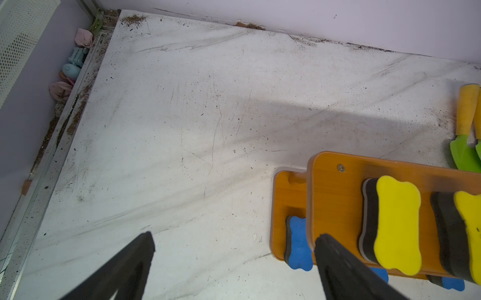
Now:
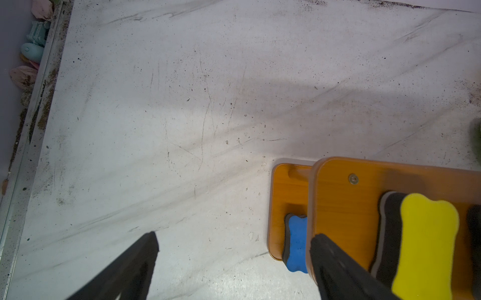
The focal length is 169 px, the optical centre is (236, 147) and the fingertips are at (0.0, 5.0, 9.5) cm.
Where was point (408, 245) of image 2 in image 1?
[384, 214]
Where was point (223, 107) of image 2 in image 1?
[232, 122]
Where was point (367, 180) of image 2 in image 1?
[352, 169]
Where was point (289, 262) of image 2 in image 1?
[290, 260]
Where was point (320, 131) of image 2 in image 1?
[315, 144]
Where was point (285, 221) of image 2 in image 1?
[286, 222]
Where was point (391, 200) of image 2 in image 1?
[370, 183]
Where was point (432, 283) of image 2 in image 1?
[404, 244]
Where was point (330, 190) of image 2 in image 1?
[323, 176]
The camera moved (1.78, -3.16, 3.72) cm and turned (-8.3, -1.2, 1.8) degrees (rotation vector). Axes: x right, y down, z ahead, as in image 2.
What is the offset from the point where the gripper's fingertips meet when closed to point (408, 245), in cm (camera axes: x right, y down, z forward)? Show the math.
Same point in image 1: (384, 214)
Lens distortion: small
With the camera's turn undone = (384, 214) rotated by (8.3, 1.2, -1.8) degrees = (385, 183)
Disparity in y = 183 - 245 = -62 px
Pixels from centre = 183 - 147 = 36 px
Depth = (focal length * move down - pixels from centre * move ahead) / disparity = (169 * (-3.16) - 36 * 3.72) / (-62) = (-534.04 - 133.92) / (-62) = -667.96 / (-62) = 10.8 cm
Right of the camera: about 11.0 cm
Down from the camera: about 5.9 cm
Offset = (right, down, depth) - fingertips = (11.0, 5.9, 10.8) - (0.0, 5.0, 9.5) = (11.0, 0.9, 1.3) cm
Would closing now pinch that exact spot? no
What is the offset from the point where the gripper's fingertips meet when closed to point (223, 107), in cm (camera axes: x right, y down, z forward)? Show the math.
Same point in image 1: (232, 122)
Lens distortion: small
With the camera's turn undone = (232, 122) rotated by (8.3, 1.2, -1.8) degrees = (234, 96)
Disparity in x = 234 - 223 = 11 px
Pixels from centre = 234 - 236 = -2 px
Depth = (focal length * move right - pixels from centre * move ahead) / disparity = (169 * 1.78 - (-2) * 3.72) / 11 = (300.82 - (-7.44)) / 11 = 308.26 / 11 = 28.0 cm
Right of the camera: about -2.2 cm
Down from the camera: about -6.2 cm
Offset = (right, down, depth) - fingertips = (-2.2, -6.2, 28.0) - (0.0, 5.0, 9.5) = (-2.2, -11.2, 18.5) cm
Would closing now pinch that exact spot? no
